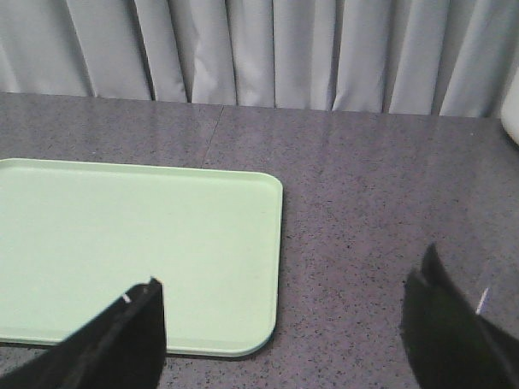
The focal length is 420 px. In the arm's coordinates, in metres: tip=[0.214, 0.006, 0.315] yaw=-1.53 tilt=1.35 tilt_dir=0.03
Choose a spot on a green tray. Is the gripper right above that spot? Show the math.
Green tray: pixel (88, 230)
Spot straight below the gripper: below the picture
Error right in the picture ≈ -0.198 m
Error up in the picture ≈ 0.275 m
Picture right, in the arm's axes = (cos(yaw), sin(yaw)) = (cos(-1.53), sin(-1.53)) = (0.041, -0.999)
Picture up, in the arm's axes = (-sin(yaw), cos(yaw)) = (0.999, 0.041)
Move = error right × picture right + error up × picture up = -0.198 × (0.041, -0.999) + 0.275 × (0.999, 0.041) = (0.267, 0.209) m
Target = tip + move = (0.214, 0.006) + (0.267, 0.209) = (0.481, 0.215) m
Length of the move = √(0.267² + 0.209²) = 0.339 m
Lined up (within 0.02 m)? 0.339 ≥ 0.02, so no
